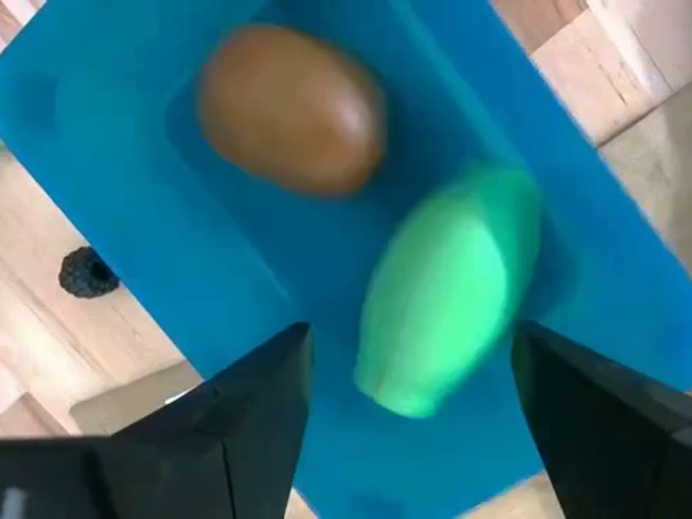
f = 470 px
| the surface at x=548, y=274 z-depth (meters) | 0.173 |
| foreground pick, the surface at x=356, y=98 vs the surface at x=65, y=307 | surface at x=356, y=98 |
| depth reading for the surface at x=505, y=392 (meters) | 0.166 |
